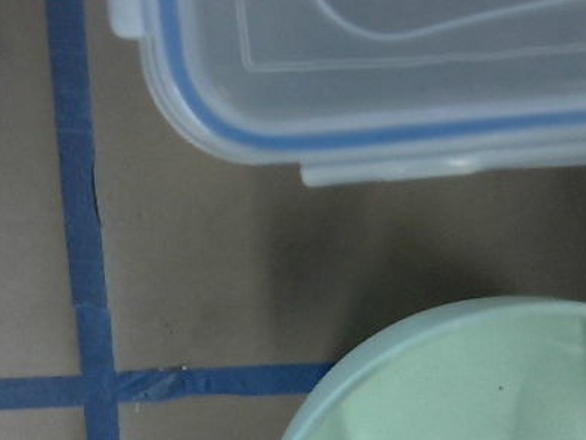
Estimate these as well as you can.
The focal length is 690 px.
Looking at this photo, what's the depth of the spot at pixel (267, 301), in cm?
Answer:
About 21 centimeters from the camera.
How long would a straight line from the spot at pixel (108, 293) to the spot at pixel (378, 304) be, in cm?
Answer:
They're about 8 centimeters apart.
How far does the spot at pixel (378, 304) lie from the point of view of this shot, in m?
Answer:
It's about 0.21 meters away.
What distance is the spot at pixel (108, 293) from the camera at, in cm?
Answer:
It's about 20 centimeters away.
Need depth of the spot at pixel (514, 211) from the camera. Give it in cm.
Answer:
Maybe 21 centimeters.
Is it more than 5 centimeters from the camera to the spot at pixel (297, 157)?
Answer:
yes
